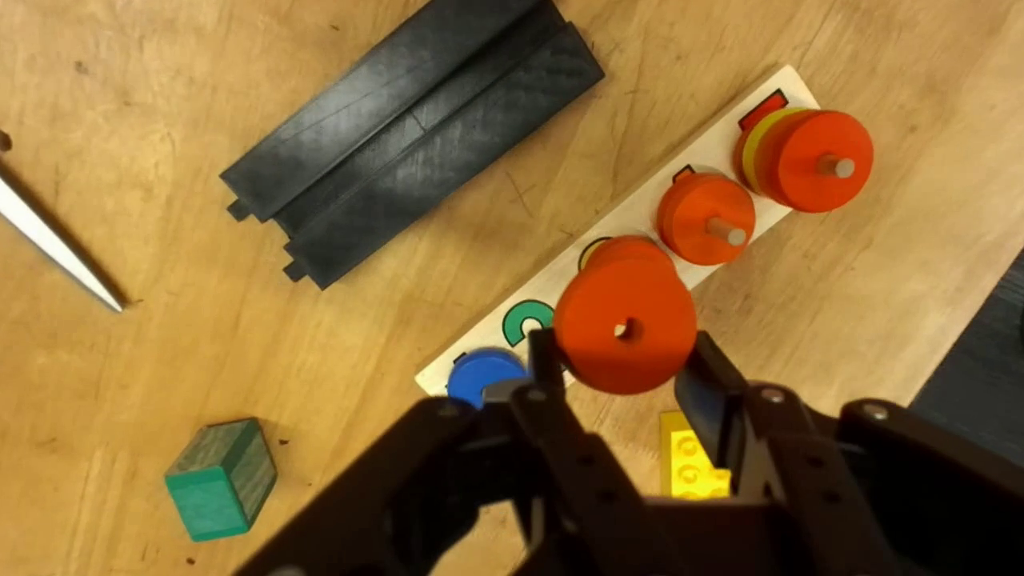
For the log: distance between the black grooved rectangle at (416, 137) and the green block at (216, 483)?
A: 4cm
B: 17cm
C: 10cm
D: 6cm
B
the green block at (216, 483) how wide
A: 5cm
B: 10cm
A
